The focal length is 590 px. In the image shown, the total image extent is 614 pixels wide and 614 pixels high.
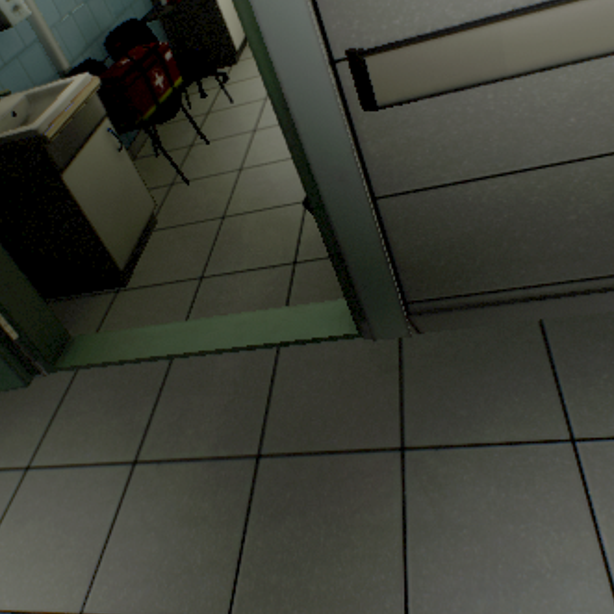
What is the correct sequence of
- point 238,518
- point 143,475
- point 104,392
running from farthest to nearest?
point 104,392
point 143,475
point 238,518

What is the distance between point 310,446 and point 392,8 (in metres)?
1.43

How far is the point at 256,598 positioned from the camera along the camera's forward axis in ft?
6.10

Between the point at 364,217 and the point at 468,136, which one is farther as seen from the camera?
the point at 364,217

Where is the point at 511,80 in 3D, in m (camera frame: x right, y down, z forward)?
(0.56, -0.63, 1.59)

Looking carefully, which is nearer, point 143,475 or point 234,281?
point 143,475

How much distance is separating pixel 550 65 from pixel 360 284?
0.97m

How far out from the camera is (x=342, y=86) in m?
1.64

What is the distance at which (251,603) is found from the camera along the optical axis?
185 cm

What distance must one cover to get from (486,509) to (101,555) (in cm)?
125

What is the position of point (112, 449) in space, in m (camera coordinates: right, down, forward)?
(-0.76, 0.53, 2.40)

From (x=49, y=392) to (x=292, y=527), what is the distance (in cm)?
140

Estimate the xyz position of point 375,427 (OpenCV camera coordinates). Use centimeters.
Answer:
(22, 38, 212)

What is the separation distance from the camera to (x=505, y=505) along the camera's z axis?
1.82 metres

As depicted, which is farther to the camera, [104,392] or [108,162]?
[108,162]

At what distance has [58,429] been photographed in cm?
257

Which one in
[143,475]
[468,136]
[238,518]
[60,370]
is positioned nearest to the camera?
[468,136]

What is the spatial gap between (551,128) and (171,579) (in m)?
1.77

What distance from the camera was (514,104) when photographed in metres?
1.64

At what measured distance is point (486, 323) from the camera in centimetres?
226

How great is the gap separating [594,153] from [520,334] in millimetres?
718

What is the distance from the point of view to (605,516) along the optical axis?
68.1 inches

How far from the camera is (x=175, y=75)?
144 inches
